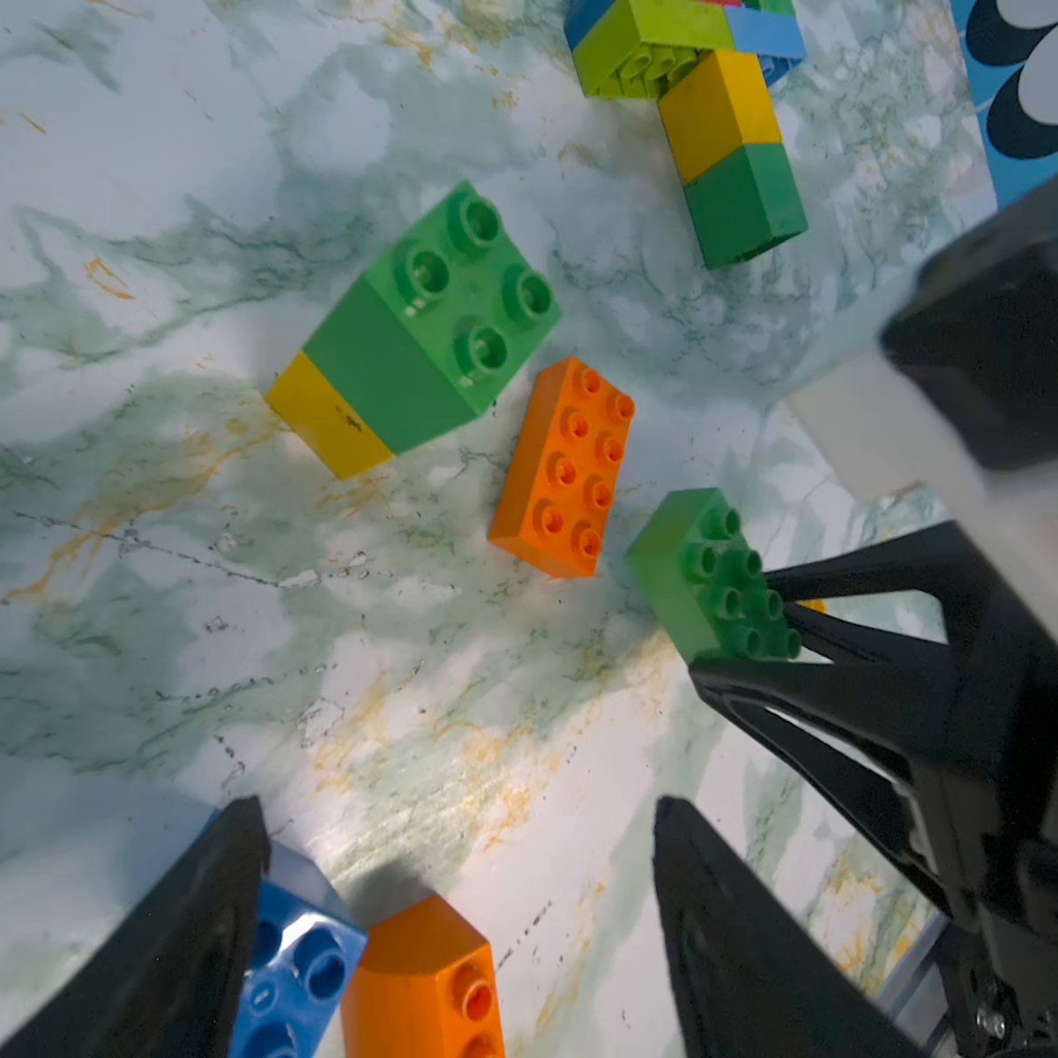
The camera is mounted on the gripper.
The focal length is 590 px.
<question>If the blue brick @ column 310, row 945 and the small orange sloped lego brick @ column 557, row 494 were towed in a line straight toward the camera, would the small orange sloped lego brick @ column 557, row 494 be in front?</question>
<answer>no</answer>
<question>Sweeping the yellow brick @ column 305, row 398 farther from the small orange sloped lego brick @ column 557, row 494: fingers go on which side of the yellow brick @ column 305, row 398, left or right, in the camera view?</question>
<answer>right</answer>
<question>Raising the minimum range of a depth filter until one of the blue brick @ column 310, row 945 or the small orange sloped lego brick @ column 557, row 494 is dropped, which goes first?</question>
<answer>the blue brick</answer>
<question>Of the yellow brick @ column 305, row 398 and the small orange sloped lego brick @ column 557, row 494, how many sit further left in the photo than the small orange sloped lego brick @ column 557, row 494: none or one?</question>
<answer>one</answer>
